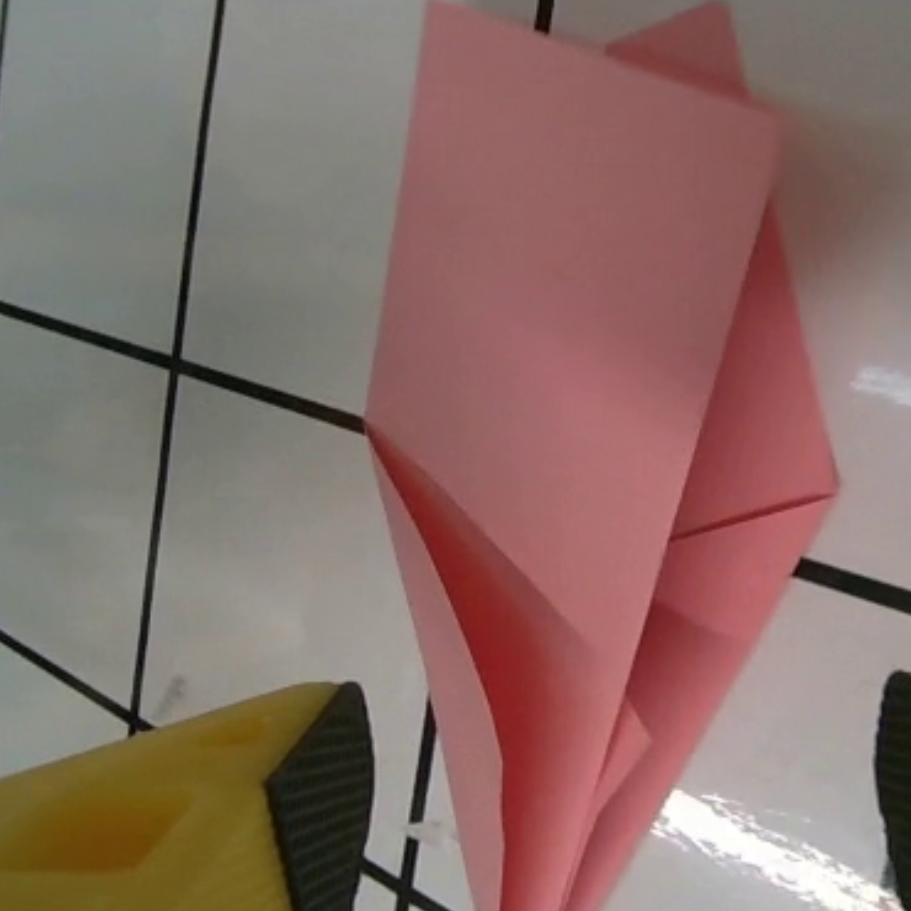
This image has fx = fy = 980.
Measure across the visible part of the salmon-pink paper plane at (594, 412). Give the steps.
Physical size ≈ 14.7 cm
Edges: (533, 32), (658, 808)
Apparent size = √((658 - 533)² + (808 - 32)²) = 786 px
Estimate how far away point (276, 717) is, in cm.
8.1
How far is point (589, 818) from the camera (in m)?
0.172
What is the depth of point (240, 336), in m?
0.242
